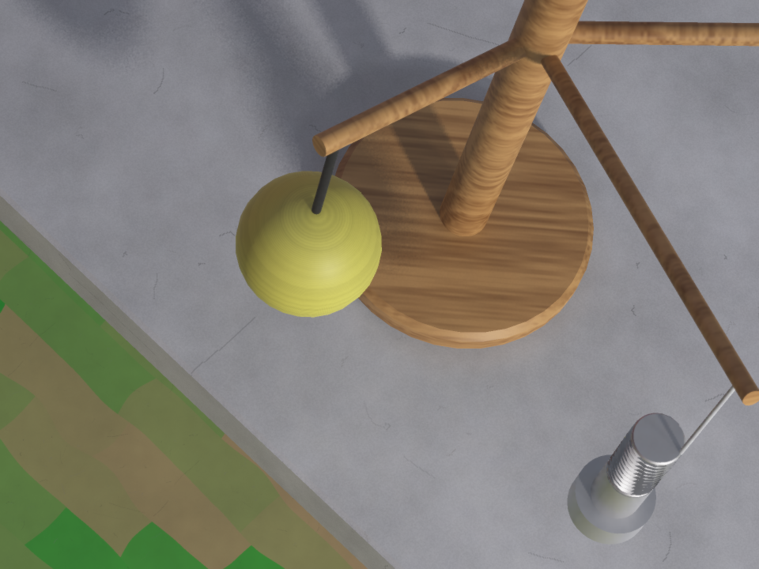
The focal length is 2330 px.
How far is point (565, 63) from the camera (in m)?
1.059
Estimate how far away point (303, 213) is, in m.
0.876
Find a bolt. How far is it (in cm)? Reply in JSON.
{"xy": [625, 481], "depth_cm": 83.4}
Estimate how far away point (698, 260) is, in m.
1.030
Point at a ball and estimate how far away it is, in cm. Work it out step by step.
Position in the image: (307, 245)
Opposite edges: (236, 243), (381, 243)
Size in pixels = 381 - 236 = 145 px
Real size ≈ 5.6 cm
Distance from the camera = focal length * real size / size in pixels = 2330 * 5.6 / 145 = 90.0 cm
